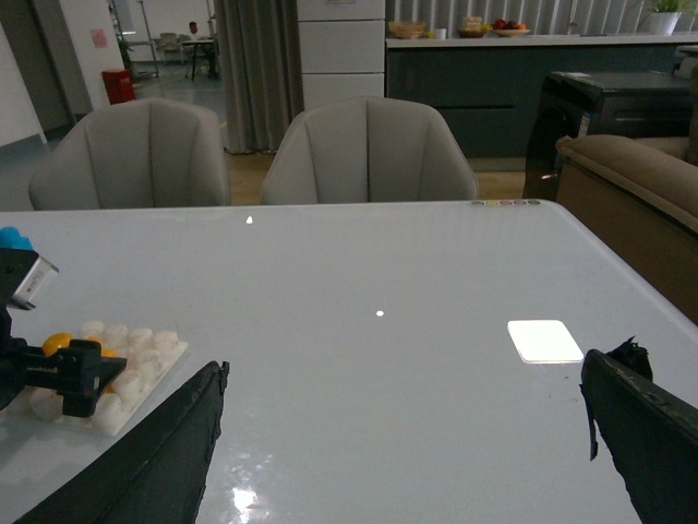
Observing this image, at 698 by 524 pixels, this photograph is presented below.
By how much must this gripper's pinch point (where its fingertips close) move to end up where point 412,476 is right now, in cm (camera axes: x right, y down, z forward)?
(4.5, 15.3, 26.2)

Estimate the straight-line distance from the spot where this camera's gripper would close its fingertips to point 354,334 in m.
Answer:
0.433

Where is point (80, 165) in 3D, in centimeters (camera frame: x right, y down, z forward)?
(-64.6, -24.4, 103.2)

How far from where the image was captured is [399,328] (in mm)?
538

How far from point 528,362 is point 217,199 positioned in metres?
0.713

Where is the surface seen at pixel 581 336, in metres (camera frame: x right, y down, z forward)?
(0.279, 0.083, 0.518)

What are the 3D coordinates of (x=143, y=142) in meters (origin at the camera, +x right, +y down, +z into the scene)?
(-0.486, -0.295, 1.019)

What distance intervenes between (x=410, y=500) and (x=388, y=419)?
8.1 centimetres

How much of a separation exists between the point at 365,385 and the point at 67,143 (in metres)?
0.996

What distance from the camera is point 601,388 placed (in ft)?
0.304

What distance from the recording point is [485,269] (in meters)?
0.661

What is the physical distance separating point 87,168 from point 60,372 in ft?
2.826

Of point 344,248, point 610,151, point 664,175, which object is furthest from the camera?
point 610,151

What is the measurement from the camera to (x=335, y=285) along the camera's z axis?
62.8 centimetres

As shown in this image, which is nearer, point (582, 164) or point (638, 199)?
point (638, 199)

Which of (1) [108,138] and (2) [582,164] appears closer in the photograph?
(1) [108,138]

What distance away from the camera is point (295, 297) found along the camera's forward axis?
0.604 m

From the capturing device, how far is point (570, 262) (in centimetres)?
67.3

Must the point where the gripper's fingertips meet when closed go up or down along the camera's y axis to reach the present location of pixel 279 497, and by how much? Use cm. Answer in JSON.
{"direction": "down", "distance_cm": 16.3}

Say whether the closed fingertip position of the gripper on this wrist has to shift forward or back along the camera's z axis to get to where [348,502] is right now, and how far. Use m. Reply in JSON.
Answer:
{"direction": "forward", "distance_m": 0.243}

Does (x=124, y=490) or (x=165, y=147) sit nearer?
(x=124, y=490)

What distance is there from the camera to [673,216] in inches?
42.85

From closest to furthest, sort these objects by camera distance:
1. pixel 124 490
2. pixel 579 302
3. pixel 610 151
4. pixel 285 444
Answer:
1. pixel 124 490
2. pixel 285 444
3. pixel 579 302
4. pixel 610 151

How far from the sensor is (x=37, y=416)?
1.353 ft

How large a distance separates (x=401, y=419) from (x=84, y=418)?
302 millimetres

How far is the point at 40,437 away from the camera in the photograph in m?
0.396

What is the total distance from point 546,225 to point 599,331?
0.312 metres
